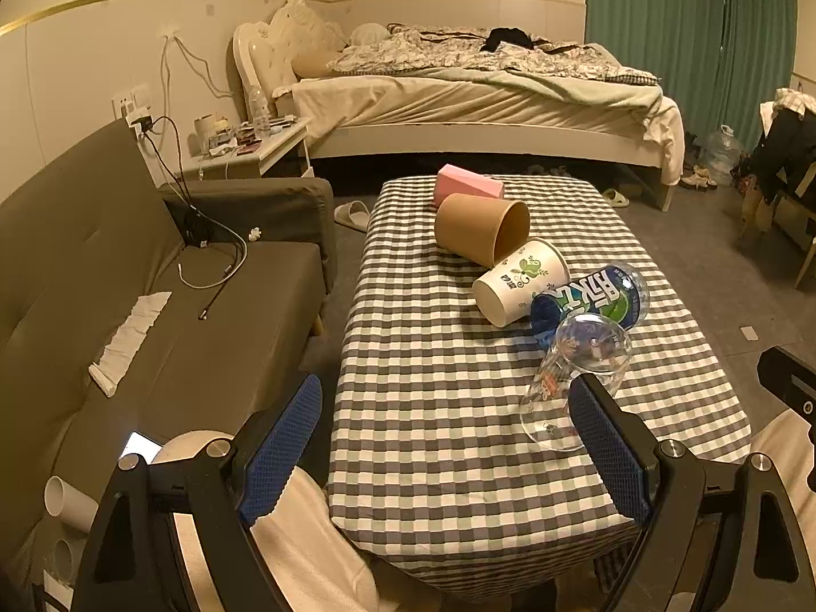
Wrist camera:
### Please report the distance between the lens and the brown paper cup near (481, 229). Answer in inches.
It's about 14.7 inches away.

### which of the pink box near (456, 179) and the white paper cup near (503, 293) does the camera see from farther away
It would be the pink box.

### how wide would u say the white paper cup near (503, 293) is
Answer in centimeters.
Something like 4.7 centimeters.

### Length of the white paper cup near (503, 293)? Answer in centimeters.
My estimate is 9.6 centimeters.

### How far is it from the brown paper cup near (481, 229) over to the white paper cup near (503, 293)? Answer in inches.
It's about 3.4 inches.

